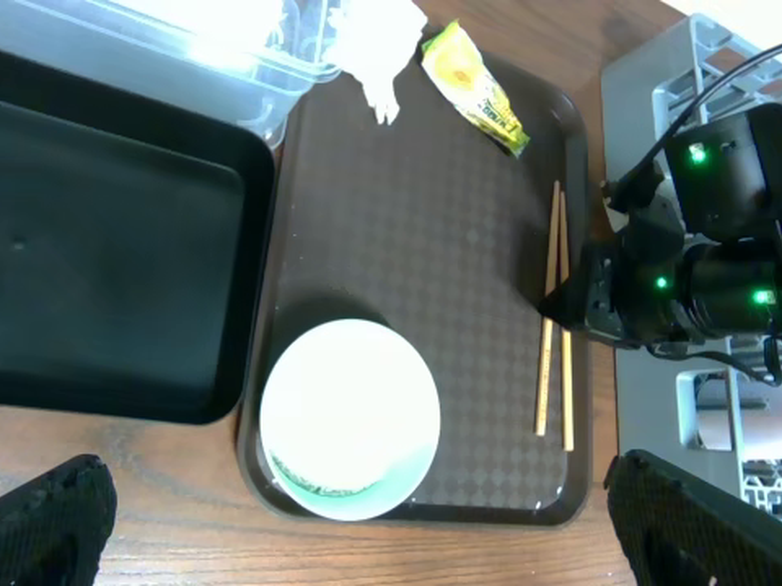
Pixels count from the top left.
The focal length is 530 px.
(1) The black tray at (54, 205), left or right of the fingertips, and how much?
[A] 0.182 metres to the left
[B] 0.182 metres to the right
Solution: A
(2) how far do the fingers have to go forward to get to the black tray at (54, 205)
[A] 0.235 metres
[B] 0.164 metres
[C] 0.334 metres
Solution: A
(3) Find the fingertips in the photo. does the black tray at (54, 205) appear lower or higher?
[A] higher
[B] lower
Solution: A
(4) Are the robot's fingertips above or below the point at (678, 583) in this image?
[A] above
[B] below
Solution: A
